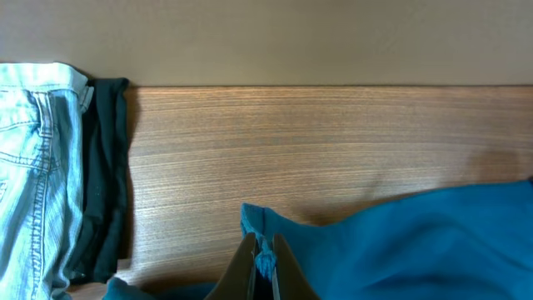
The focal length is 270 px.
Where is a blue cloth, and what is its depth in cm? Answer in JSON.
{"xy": [45, 92], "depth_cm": 31.6}
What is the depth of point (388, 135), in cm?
43.0
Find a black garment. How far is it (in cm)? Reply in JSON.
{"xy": [95, 254], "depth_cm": 31.0}
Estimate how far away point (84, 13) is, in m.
0.248
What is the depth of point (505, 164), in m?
0.441
